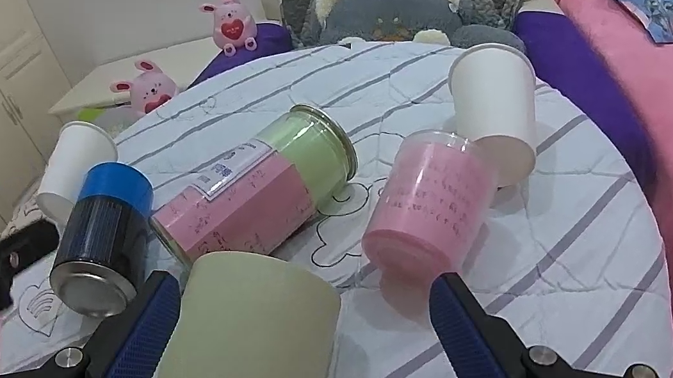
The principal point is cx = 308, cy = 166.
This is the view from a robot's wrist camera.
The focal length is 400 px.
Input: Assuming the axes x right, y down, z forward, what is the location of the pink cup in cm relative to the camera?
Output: (5.9, 2.3, 18.5)
